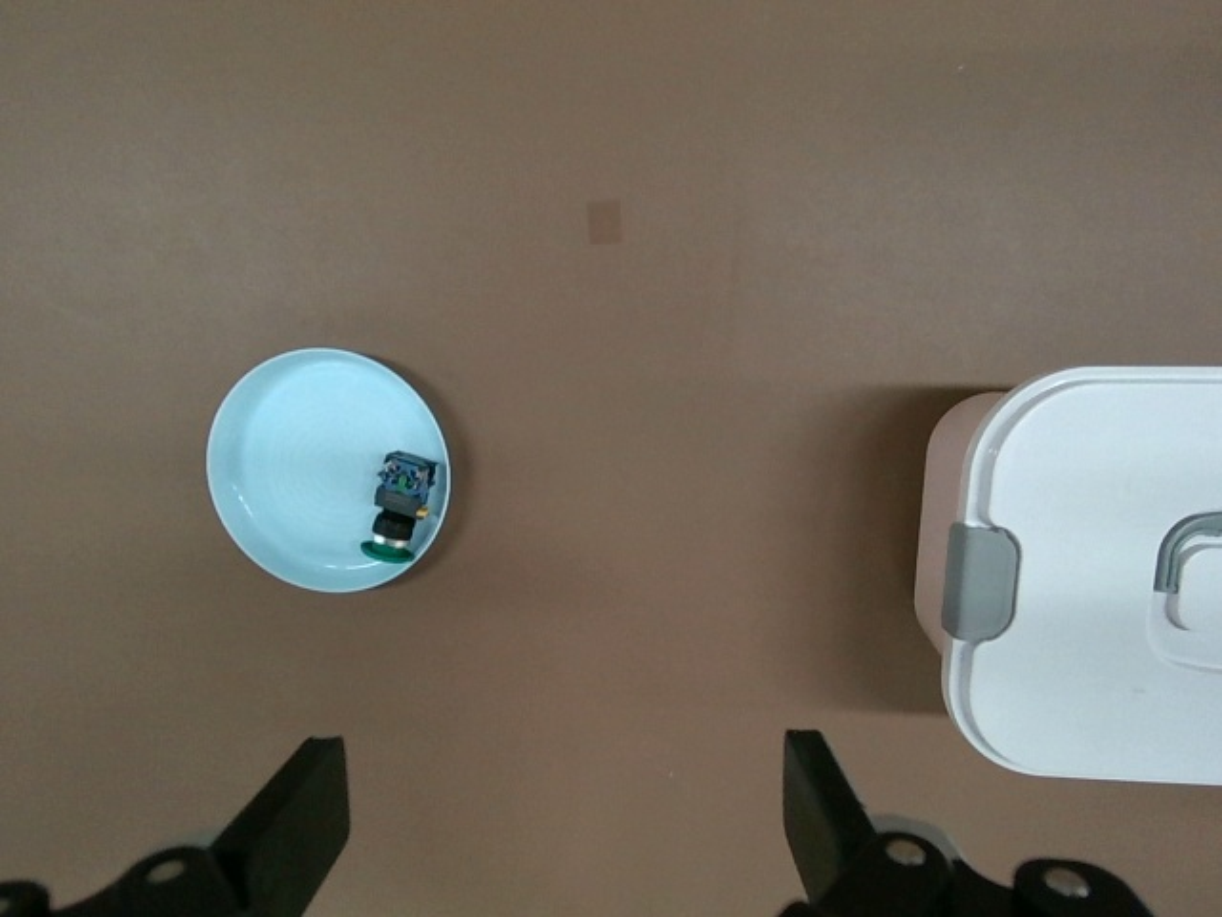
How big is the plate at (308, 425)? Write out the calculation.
Real span ~ 18.3 cm
Edges: (328, 350), (328, 591)
Span in pixels = 591 - 350 = 241 px
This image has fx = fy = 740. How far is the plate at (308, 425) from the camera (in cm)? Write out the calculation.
Depth = focal length * real span / span in pixels = 740 * 18.3 / 241 = 56.2 cm
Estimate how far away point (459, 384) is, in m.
0.55
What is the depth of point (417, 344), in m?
0.55
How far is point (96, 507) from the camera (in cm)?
57.9
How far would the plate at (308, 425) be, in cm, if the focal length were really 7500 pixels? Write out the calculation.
Depth = focal length * real span / span in pixels = 7500 * 18.3 / 241 = 569.5 cm
